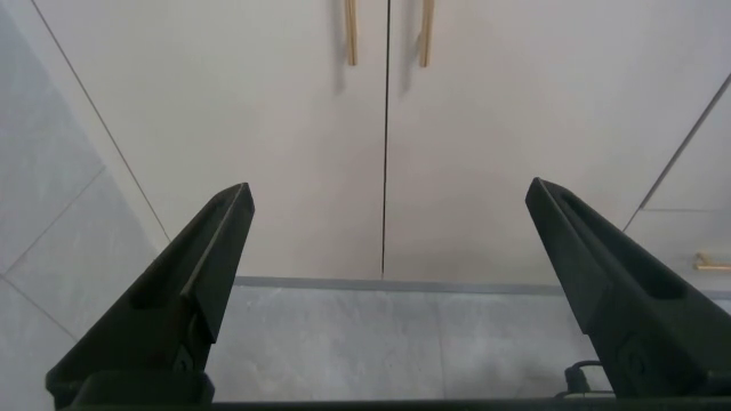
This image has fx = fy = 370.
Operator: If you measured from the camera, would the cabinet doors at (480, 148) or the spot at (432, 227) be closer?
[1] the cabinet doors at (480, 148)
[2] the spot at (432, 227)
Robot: 1
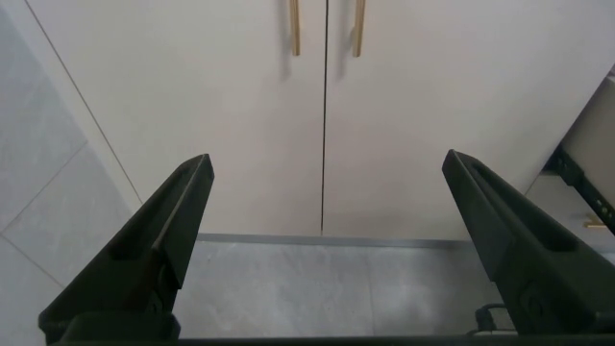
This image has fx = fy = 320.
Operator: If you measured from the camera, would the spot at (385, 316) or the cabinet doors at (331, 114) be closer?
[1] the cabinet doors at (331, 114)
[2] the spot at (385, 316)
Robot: 1
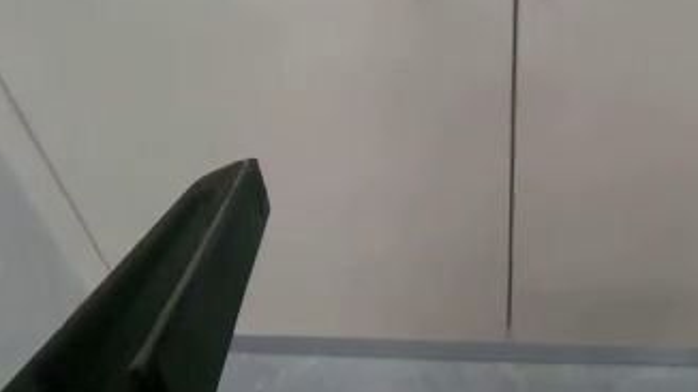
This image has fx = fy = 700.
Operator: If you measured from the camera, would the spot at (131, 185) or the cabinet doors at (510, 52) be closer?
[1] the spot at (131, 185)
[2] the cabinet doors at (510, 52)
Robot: 2
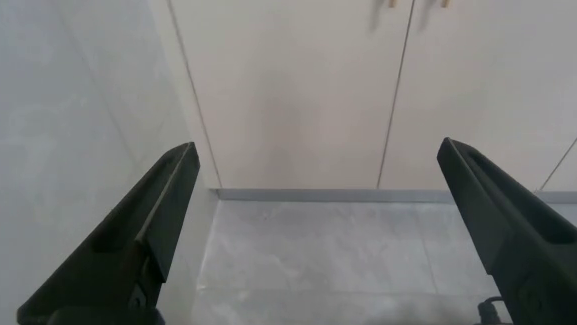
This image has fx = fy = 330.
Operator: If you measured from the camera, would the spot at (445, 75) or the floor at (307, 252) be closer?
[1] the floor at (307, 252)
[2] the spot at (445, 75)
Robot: 2
